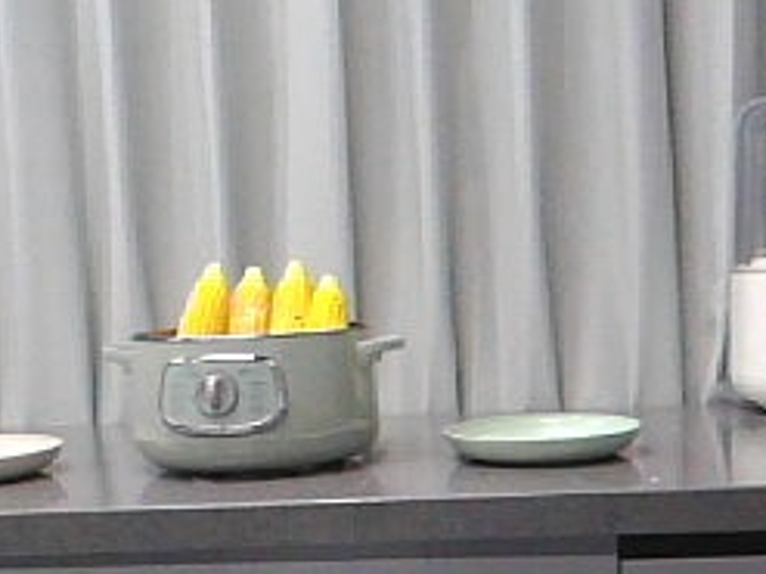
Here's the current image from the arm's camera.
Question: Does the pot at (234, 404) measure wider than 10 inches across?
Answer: No.

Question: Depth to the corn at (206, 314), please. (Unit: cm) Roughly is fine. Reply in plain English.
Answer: In camera coordinates, the corn at (206, 314) has a depth of 157 centimetres.

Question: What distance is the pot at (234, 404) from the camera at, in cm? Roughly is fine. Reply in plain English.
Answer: The camera is separated from the pot at (234, 404) by 142 centimetres.

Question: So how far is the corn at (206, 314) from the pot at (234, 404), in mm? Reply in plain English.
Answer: The corn at (206, 314) and the pot at (234, 404) sit about 194 millimetres from each other.

